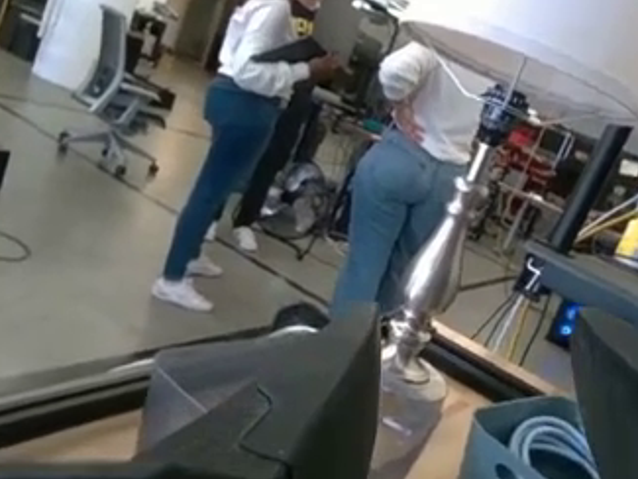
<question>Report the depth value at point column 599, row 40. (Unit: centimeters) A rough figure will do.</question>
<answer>Close to 44 centimeters.</answer>
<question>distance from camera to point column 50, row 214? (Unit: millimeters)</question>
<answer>Roughly 3046 millimeters from the viewpoint.</answer>
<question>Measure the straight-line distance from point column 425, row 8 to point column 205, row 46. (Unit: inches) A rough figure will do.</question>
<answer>Just about 197 inches.</answer>
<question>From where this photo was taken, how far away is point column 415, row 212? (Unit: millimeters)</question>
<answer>Roughly 1870 millimeters from the viewpoint.</answer>
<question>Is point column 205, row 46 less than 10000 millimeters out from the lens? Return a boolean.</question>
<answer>True</answer>
